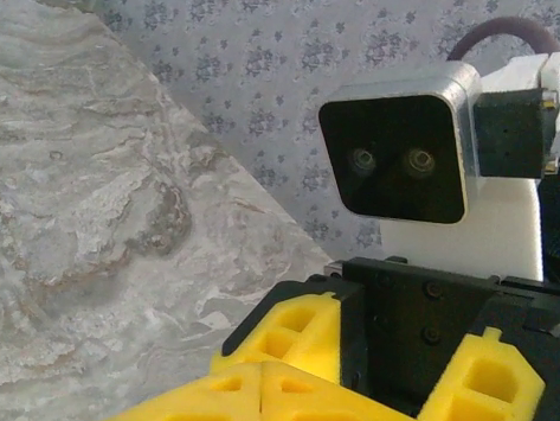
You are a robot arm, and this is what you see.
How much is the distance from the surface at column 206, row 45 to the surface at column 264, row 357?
24.8 inches
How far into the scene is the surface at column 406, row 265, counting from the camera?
6.2 inches
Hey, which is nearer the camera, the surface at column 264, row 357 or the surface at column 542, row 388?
The surface at column 542, row 388
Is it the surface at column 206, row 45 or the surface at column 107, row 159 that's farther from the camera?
The surface at column 206, row 45
